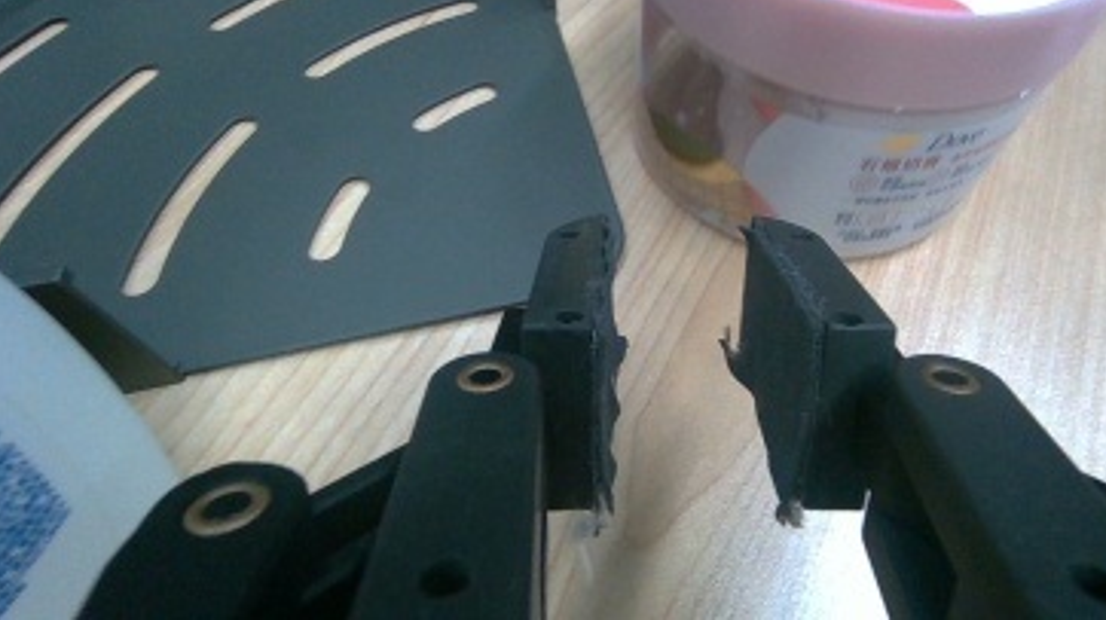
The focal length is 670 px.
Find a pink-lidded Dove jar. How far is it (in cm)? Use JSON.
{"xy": [872, 16], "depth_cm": 10.4}
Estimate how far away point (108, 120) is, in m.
0.179
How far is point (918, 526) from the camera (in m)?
0.066
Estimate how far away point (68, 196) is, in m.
0.164
